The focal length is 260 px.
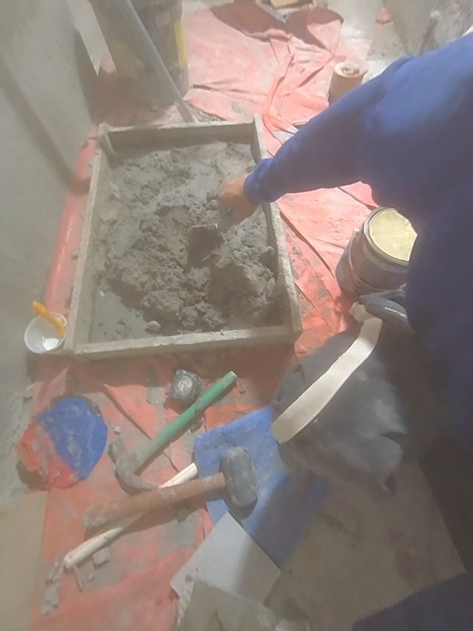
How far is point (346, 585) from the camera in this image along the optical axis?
512 mm

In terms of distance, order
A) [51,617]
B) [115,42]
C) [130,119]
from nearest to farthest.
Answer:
[51,617]
[115,42]
[130,119]

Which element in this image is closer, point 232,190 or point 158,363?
point 232,190

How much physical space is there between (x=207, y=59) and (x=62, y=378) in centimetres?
140.2

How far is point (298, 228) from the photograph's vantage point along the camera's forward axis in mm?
798

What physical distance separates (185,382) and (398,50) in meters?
1.731

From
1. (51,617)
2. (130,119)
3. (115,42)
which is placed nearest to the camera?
(51,617)

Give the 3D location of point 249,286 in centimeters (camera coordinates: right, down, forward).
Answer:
(3.3, -7.4, 66.6)

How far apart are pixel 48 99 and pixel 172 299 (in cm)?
70.3

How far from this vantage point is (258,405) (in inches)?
24.18

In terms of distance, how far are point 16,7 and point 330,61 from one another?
1122mm

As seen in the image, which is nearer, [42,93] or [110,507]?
[110,507]

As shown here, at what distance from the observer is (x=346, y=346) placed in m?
0.341

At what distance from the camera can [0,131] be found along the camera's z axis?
0.589 meters

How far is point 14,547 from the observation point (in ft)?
1.545

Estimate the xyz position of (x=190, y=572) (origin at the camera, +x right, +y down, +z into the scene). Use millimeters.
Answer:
(-84, 472, 476)

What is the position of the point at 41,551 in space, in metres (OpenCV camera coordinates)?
(-0.375, 0.454, 0.499)

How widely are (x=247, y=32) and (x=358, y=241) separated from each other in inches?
53.25

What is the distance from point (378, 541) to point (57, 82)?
1.459 m

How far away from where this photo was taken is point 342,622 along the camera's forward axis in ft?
1.602

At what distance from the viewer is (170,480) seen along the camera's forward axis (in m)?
0.527

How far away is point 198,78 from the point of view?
3.544ft

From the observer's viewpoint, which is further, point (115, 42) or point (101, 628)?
point (115, 42)
